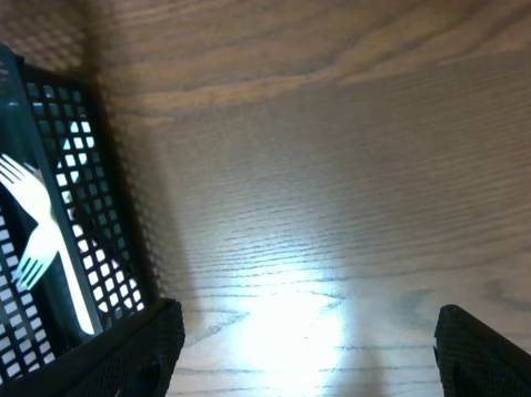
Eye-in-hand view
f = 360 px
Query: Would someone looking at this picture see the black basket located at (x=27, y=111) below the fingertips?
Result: no
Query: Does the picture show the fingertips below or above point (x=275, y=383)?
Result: above
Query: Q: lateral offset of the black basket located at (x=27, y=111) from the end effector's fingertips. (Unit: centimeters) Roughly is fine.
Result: 18 to the left
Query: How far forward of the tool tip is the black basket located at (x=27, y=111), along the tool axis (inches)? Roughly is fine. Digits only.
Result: 6
